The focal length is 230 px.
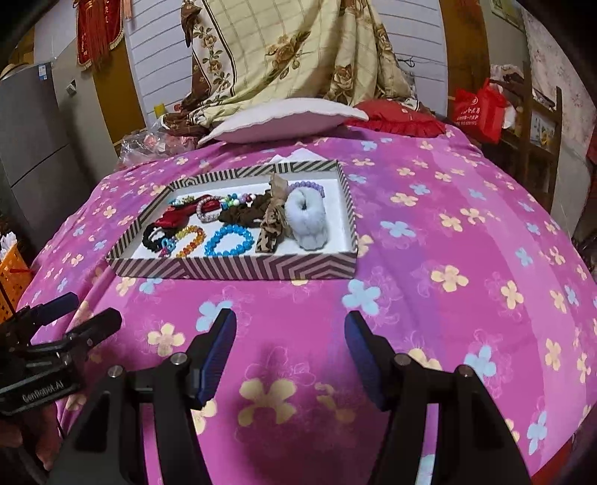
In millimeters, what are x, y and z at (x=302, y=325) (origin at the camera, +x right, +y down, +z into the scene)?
(12, 61, 192)

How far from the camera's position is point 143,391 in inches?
2.39

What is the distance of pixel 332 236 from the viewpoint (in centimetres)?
26.8

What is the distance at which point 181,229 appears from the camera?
0.330 m

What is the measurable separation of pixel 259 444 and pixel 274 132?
610 millimetres

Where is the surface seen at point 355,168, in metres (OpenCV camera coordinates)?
(0.131, -0.169, 0.410)

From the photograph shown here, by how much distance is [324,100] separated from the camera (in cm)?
50.3

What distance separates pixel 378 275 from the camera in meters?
0.216

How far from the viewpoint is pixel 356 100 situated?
0.809 meters

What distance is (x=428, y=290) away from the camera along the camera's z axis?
19.4cm

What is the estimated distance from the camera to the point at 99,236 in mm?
384

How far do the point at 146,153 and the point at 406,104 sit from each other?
119.6 cm

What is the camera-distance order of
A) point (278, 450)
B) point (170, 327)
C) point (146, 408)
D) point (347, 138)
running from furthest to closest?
point (347, 138) > point (170, 327) > point (146, 408) > point (278, 450)

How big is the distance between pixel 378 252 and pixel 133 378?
0.239m

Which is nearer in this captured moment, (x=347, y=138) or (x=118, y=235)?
(x=118, y=235)

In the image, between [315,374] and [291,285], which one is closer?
[315,374]

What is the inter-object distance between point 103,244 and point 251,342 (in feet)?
1.313

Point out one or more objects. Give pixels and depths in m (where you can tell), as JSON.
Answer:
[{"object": "grey fluffy scrunchie", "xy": [308, 216], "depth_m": 0.225}, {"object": "orange crate", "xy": [13, 269]}, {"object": "striped shallow tray", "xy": [235, 269], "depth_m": 0.224}, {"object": "grey fridge", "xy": [30, 142]}, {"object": "blue bead bracelet", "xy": [228, 241]}]
